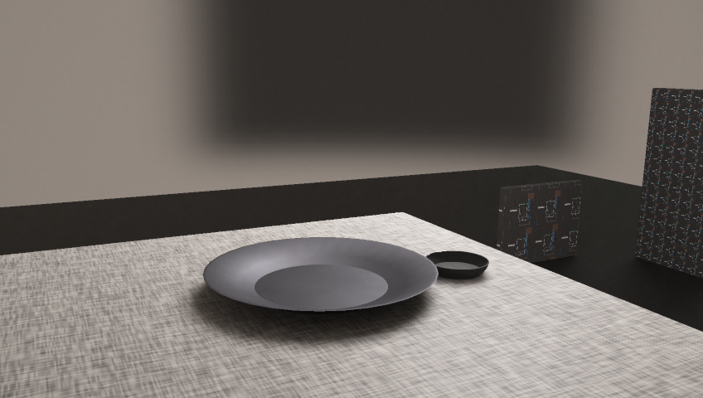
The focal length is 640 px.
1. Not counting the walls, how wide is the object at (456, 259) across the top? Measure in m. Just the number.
0.076
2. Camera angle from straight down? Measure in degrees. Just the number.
78
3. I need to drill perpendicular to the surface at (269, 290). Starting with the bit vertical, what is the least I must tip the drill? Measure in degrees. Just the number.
0
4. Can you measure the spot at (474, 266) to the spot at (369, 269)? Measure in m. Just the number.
0.136
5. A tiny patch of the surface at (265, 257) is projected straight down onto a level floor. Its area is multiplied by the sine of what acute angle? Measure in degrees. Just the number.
66
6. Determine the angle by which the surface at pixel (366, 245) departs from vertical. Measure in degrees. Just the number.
66
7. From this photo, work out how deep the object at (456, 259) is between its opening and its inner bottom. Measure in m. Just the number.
0.013
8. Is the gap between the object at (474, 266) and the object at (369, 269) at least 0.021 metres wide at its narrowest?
no
